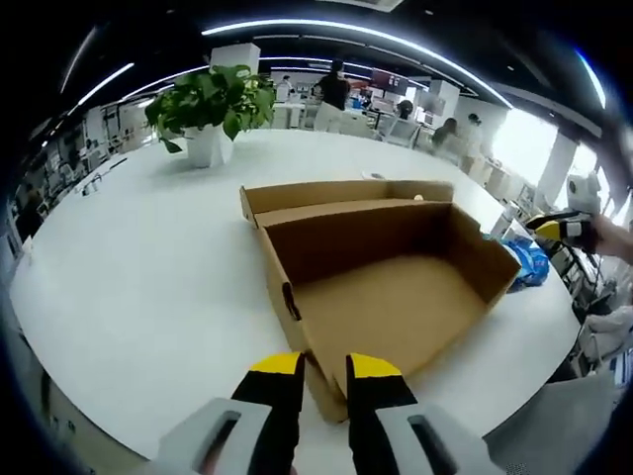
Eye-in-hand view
Ranking the brown cardboard shoe box near (396, 296) and pixel (191, 219) by distance from the camera, which comes out farther?
Answer: pixel (191, 219)
What is the direct line distance between the brown cardboard shoe box near (396, 296) and pixel (191, 219), in m? Digits only.
Answer: 0.338
Can you tell how far pixel (381, 354) is from the camera, in m? Digits only.
Answer: 0.177
If you measured straight from pixel (182, 343) to pixel (251, 372) with a ruler, what would you get, in m? Digits only.
Answer: 0.145
Which object, pixel (411, 330) or pixel (183, 252), has more distance to the camera?
Answer: pixel (183, 252)
